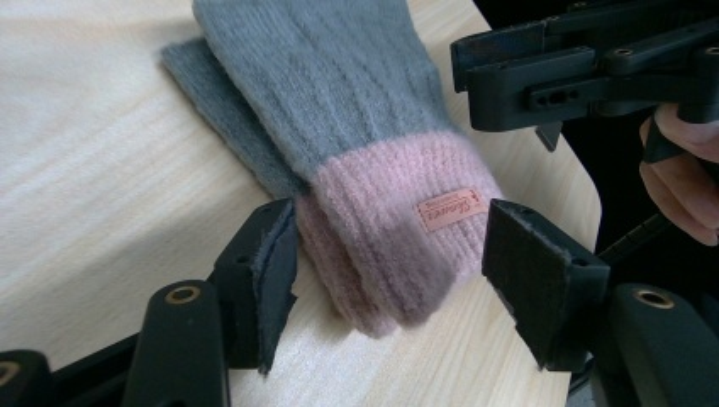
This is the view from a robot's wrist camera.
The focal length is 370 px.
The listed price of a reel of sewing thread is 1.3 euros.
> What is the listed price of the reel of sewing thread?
The listed price of the reel of sewing thread is 1.3 euros.
> Hey, how wide's the small label at column 450, row 209?
1.1 centimetres.
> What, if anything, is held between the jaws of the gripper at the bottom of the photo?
Nothing; the jaws are open.
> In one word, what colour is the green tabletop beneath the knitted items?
Beige
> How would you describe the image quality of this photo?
Slightly soft and grainy.
